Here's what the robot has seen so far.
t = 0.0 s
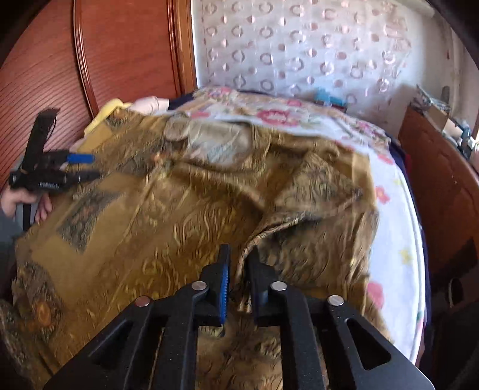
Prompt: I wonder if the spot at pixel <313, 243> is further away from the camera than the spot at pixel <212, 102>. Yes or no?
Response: No

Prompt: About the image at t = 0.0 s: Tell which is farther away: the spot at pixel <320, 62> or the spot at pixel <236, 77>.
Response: The spot at pixel <236, 77>

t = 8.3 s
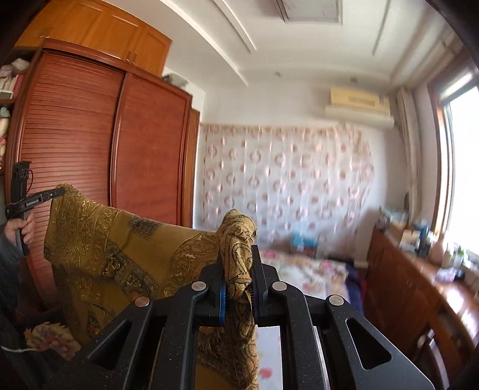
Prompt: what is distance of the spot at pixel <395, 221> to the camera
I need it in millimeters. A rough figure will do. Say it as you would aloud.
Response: One thousand three hundred fifty-five millimetres

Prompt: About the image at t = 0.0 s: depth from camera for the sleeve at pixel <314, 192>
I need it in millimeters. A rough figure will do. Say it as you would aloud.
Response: One hundred forty-two millimetres

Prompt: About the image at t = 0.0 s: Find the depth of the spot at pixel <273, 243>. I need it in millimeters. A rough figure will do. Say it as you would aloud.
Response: One hundred twenty-two millimetres

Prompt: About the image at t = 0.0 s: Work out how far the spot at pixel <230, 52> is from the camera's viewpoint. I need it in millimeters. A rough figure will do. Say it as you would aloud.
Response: One thousand four hundred seventy millimetres

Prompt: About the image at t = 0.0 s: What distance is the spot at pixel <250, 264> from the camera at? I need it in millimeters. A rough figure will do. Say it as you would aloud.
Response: Eighty-nine millimetres

